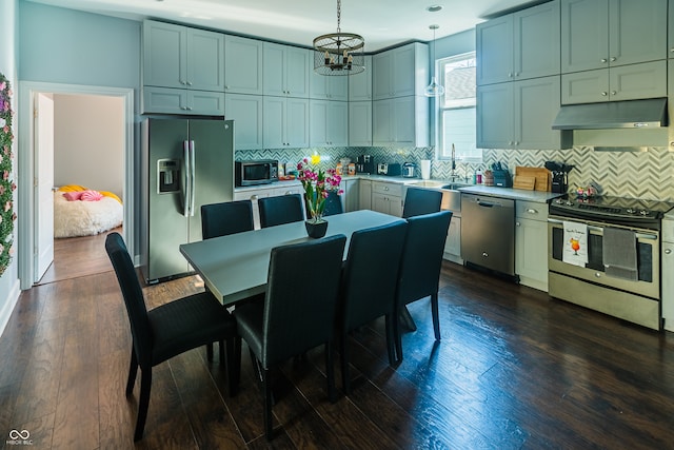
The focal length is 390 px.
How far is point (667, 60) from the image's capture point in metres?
3.09

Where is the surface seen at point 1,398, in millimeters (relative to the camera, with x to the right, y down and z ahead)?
(-1923, 996, 2246)

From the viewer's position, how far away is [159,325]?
212 centimetres

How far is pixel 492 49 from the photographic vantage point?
14.0ft

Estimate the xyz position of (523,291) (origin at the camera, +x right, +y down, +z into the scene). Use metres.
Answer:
(1.86, 0.66, 3.89)

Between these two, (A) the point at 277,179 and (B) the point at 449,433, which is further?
(A) the point at 277,179

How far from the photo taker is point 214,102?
473cm

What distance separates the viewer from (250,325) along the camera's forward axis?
212cm

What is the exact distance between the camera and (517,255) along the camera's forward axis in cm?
400

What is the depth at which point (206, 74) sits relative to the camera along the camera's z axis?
4637 millimetres

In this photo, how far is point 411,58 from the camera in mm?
5285

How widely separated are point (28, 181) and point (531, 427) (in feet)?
15.4

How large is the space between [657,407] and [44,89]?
5574 mm

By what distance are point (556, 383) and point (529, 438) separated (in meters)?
0.61

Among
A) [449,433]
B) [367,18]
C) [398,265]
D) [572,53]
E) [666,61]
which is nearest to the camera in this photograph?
[449,433]

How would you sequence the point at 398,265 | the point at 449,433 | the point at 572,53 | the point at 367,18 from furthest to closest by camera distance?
the point at 367,18
the point at 572,53
the point at 398,265
the point at 449,433

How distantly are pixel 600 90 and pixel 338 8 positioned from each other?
250 cm

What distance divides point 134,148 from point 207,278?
3.14m

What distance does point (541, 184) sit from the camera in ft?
14.0

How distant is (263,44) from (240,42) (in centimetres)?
33

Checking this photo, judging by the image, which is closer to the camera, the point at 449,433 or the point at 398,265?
the point at 449,433

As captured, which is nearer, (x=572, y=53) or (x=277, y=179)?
(x=572, y=53)

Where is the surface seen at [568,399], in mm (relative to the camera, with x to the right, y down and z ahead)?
(1320, 999, 2238)
